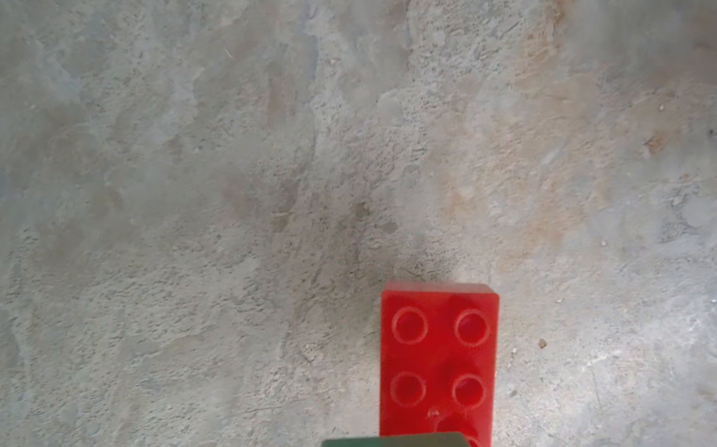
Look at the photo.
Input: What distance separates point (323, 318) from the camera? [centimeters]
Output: 20 centimeters
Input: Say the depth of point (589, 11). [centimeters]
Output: 18 centimeters
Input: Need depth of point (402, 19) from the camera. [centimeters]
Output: 18 centimeters
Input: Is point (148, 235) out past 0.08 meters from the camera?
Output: Yes
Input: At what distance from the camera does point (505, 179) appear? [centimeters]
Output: 18 centimeters
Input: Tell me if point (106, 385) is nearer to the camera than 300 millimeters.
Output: Yes
